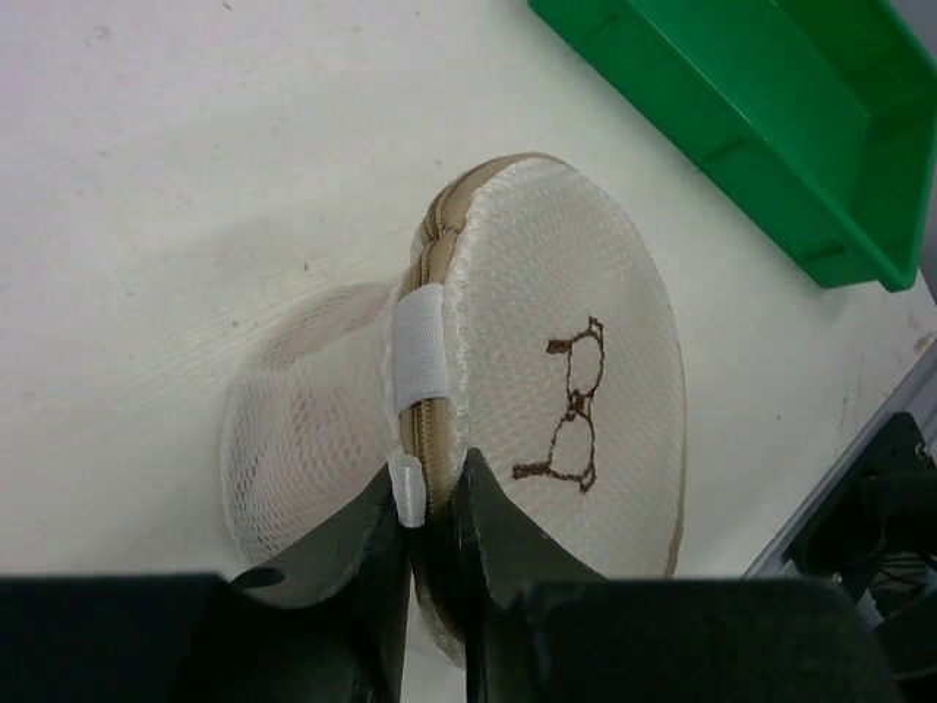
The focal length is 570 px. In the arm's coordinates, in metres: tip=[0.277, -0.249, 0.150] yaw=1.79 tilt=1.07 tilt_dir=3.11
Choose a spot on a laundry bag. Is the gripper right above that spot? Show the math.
Laundry bag: at (521, 344)
Going straight down, the gripper lands at: (331, 453)
Gap right in the picture ≈ 0.020 m
Gap up in the picture ≈ 0.029 m
Picture right, in the arm's axes = (cos(yaw), sin(yaw)) = (cos(1.79), sin(1.79)) = (-0.217, 0.976)
Picture up, in the arm's axes = (-sin(yaw), cos(yaw)) = (-0.976, -0.217)
Move = gap right × picture right + gap up × picture up = 0.020 × (-0.217, 0.976) + 0.029 × (-0.976, -0.217) = (-0.033, 0.013) m
Goal = tip + move = (0.277, -0.249) + (-0.033, 0.013) = (0.244, -0.236) m
Distance to move = √((-0.033)² + 0.013²) = 0.035 m
Lined up (within 0.02 m)? 0.035 ≥ 0.02, so no
